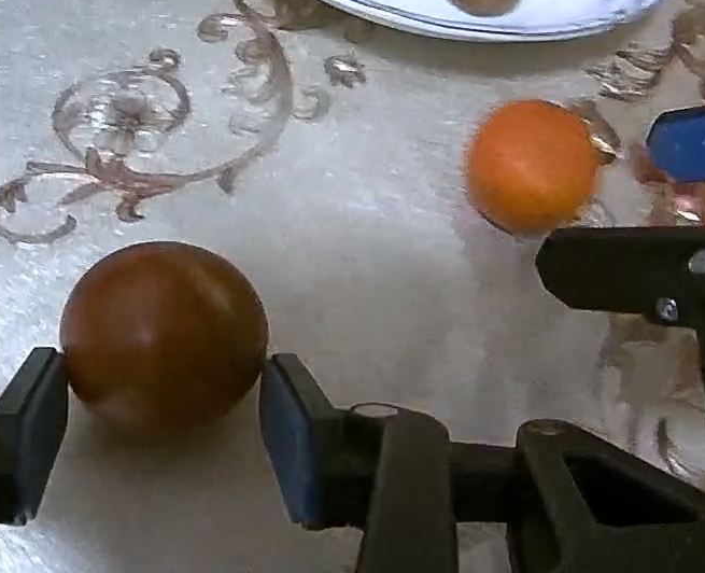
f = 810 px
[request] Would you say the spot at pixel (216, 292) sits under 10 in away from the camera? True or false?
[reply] true
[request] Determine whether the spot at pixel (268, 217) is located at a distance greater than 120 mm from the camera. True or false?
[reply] true
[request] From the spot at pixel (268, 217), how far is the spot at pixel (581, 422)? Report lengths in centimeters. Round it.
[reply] approx. 10 cm
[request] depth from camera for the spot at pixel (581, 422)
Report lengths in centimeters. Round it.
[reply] approx. 19 cm
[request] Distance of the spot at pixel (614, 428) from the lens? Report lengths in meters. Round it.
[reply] approx. 0.19 m
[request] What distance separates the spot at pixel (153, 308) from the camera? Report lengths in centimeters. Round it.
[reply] approx. 13 cm
